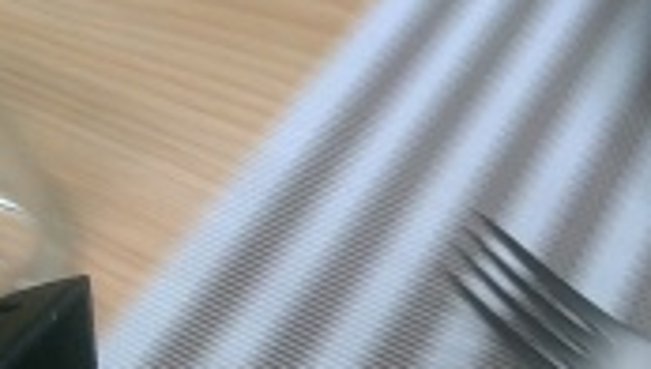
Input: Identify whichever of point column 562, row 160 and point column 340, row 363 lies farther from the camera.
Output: point column 562, row 160
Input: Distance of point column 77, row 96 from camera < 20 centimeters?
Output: no
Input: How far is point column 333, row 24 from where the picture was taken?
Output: 26.9 centimeters
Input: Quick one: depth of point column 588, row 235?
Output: 20.5 centimeters
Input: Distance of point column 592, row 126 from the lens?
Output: 22.8 centimeters
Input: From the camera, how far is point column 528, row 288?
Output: 19.5 centimeters
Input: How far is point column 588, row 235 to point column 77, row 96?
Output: 16.0 centimeters
